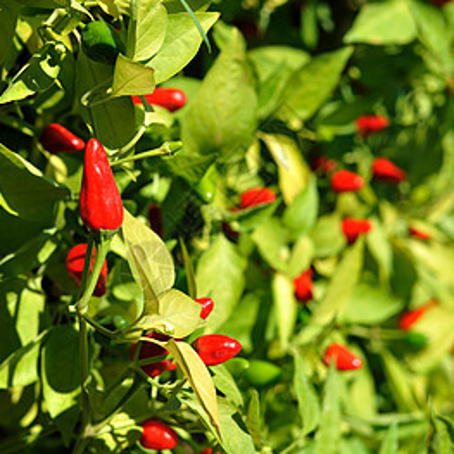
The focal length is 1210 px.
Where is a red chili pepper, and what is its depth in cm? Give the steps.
Pixel: (99, 192)
Edges: (92, 138), (104, 230)
Size in the image = √((104 − 92)² + (230 − 138)²) = 93 px
Physical size ≈ 2.9 cm
Depth = focal length × physical size ÷ size in the image = 1210 × 2.9 ÷ 93 = 37.7 cm
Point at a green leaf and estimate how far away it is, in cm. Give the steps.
Pixel: (223, 107)
Edges: (213, 152), (239, 31)
Size in the image = √((239 − 213)² + (152 − 31)²) = 124 px
Physical size ≈ 4.7 cm
Depth = focal length × physical size ÷ size in the image = 1210 × 4.7 ÷ 124 = 45.9 cm
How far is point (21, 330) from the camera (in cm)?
44.8
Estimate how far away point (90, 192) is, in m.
0.381
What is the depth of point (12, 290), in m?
0.446
